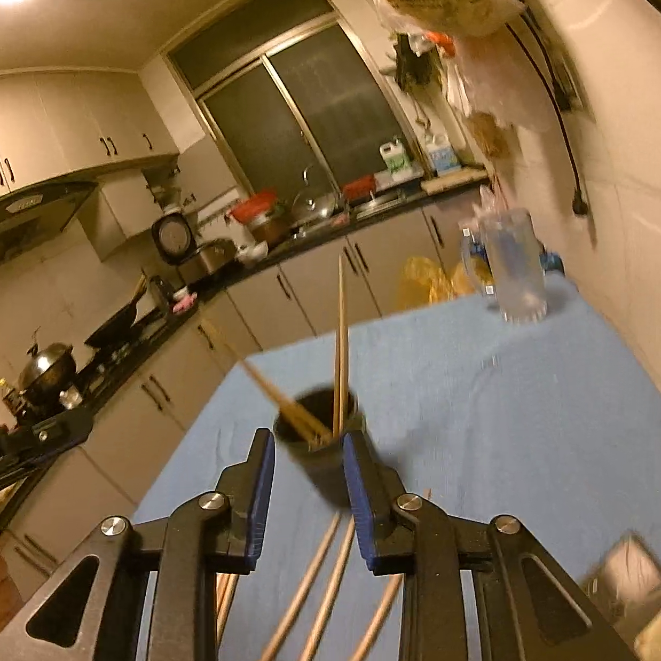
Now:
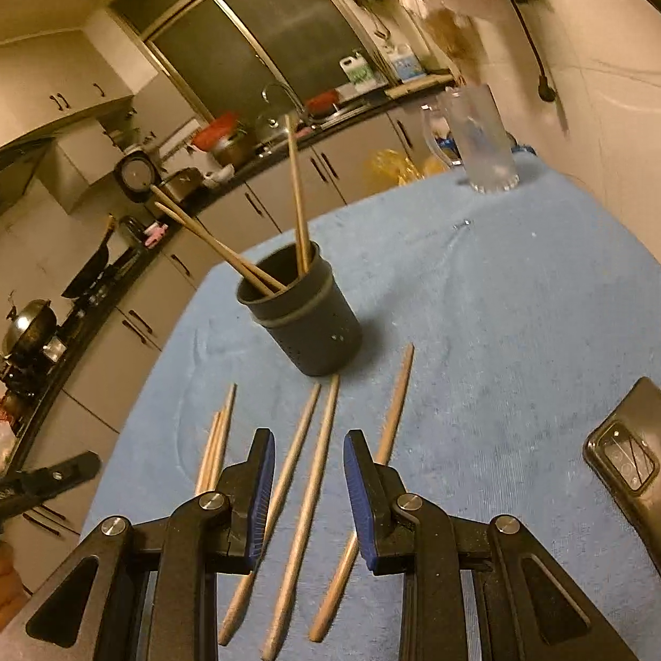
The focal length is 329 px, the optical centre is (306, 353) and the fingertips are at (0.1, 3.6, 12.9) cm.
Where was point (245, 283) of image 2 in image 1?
[281, 420]
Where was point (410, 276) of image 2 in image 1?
[435, 417]
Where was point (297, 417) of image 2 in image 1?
[315, 545]
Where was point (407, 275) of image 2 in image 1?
[432, 414]
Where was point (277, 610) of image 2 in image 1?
out of view
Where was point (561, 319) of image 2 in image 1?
[569, 474]
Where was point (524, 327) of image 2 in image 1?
[535, 483]
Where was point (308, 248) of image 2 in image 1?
[346, 401]
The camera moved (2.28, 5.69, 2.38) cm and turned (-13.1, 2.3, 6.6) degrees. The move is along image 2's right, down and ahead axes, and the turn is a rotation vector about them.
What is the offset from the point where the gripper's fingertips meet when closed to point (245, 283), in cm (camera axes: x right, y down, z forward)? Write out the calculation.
Same point in image 1: (281, 420)
Lens distortion: small
With the camera's turn undone = (281, 420) rotated by (13.1, -2.3, -6.6) degrees = (272, 347)
Parallax in y = 347 - 283 = 64 px
Pixels from centre = 347 - 353 = -6 px
Depth = (focal length * move down - pixels from centre * move ahead) / parallax = (329 * 5.69 - (-6) * 2.38) / 64 = (1872.01 - (-14.28)) / 64 = 1886.29 / 64 = 29.5 cm
Right of the camera ≈ -5.6 cm
Down from the camera ≈ -6.4 cm
From the fingertips = (right, down, depth) - fingertips = (-5.6, -6.4, 29.5) - (0.1, 3.6, 12.9) = (-5.7, -10.0, 16.6) cm
Would closing now pinch that exact spot? no
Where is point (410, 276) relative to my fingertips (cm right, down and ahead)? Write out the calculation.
Same point in image 1: (435, 417)
Lens distortion: too large to triangulate
Depth ≈ 33.4 cm
Right of the camera ≈ 11.2 cm
Down from the camera ≈ -8.2 cm
From the fingertips = (right, down, depth) - fingertips = (11.2, -8.2, 33.4) - (0.1, 3.6, 12.9) = (11.1, -11.8, 20.5) cm
Would closing now pinch that exact spot? no
